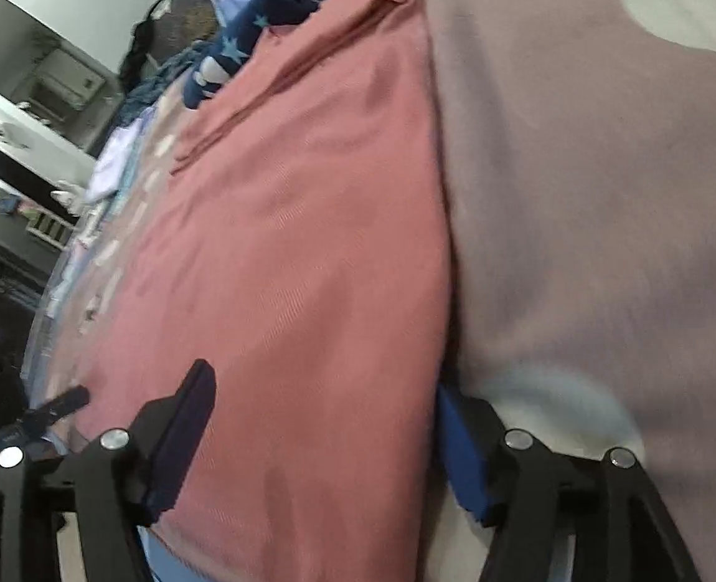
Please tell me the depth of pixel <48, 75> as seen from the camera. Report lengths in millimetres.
2494 mm
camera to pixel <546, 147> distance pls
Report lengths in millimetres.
113 mm
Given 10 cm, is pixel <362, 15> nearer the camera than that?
no
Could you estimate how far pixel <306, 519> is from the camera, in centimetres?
11.1 cm
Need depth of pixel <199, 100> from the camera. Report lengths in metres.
0.625 m
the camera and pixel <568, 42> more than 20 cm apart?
no
